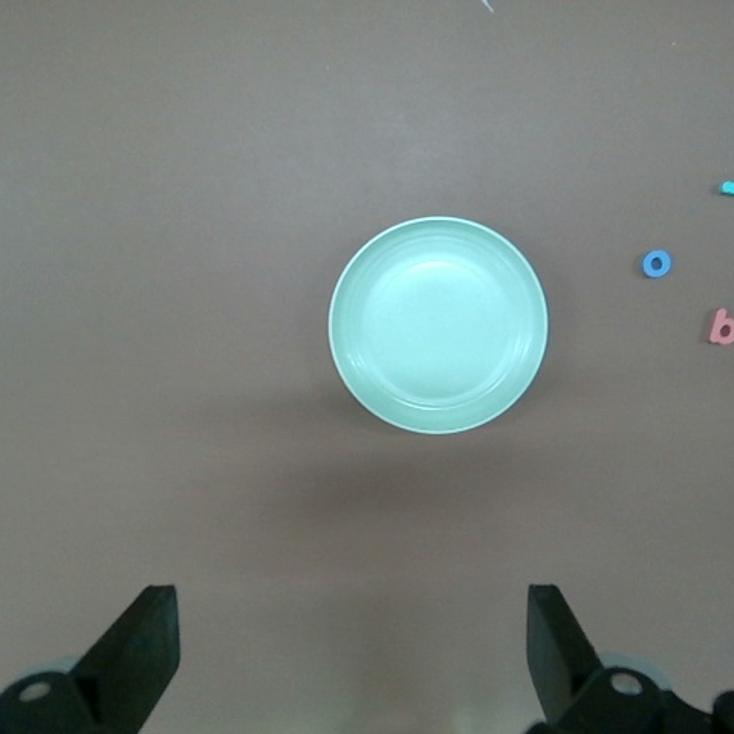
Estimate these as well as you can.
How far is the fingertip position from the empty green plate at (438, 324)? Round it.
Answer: ~41 cm
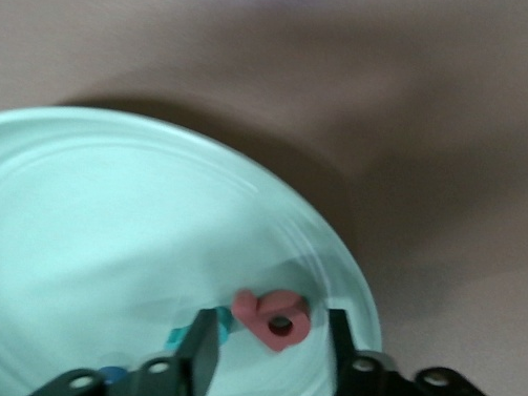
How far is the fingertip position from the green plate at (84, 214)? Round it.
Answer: ~9 cm
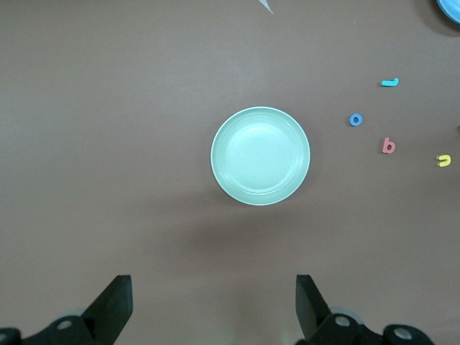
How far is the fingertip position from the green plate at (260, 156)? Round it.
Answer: ~43 cm
